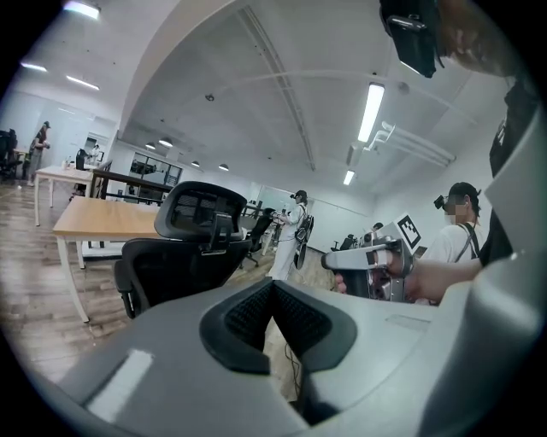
[INFO] depth of the surface at (313, 114) (feet): 8
[INFO] the surface at (224, 171) vs the surface at (226, 207) farther: surface at (224, 171)
[INFO] camera-to-surface at (274, 255) distance (feet): 11
